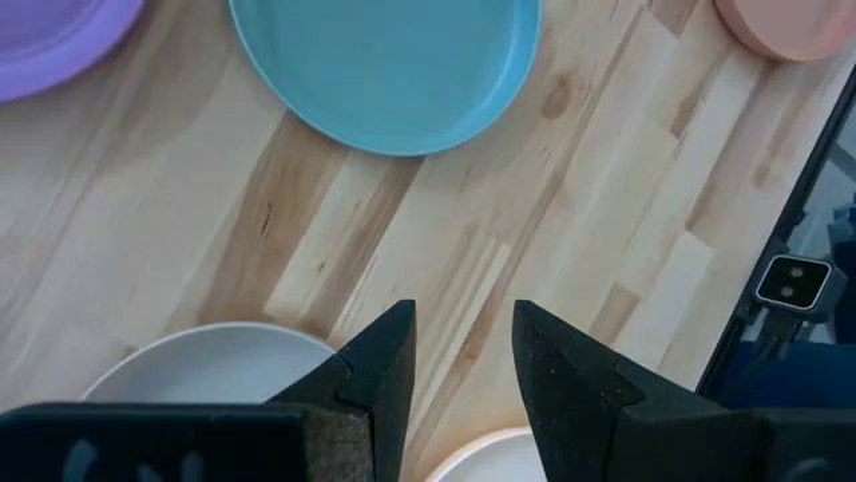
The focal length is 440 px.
| the teal plate at (399, 72) offset left or right of the gripper | left: 31 mm |
| fingertip distance (the purple plate at (58, 32)) | 258 mm |
| the teal plate at (399, 72) z distance from camera | 273 mm |
| Camera frame vertical offset sign from the gripper's centerline for the teal plate at (399, 72) | up |
